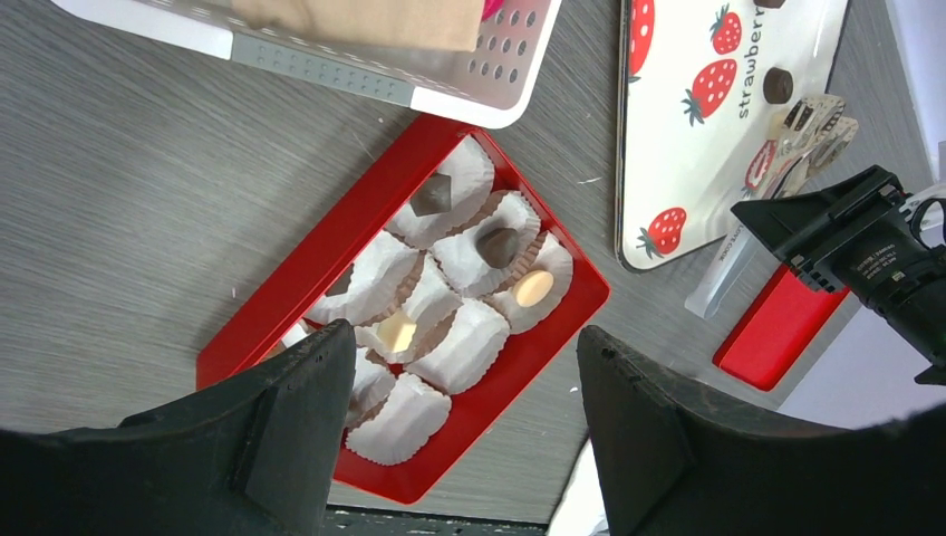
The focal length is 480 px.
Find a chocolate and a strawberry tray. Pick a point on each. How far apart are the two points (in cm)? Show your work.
Chocolate: at (498, 245), depth ~ 37.4 cm
Strawberry tray: at (724, 60), depth ~ 41.8 cm
Difference across the image ~ 26.0 cm
Depth difference = 41.8 - 37.4 = 4.4 cm
Distance = sqrt(difference across the image**2 + depth difference**2) = sqrt(26.0**2 + 4.4**2) = 26.4 cm
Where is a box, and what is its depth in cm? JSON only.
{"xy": [283, 298], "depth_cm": 29.3}
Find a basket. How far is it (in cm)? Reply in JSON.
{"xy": [457, 77], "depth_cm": 30.0}
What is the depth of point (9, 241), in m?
0.251
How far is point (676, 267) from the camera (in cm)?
52.0
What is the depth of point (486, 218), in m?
0.360
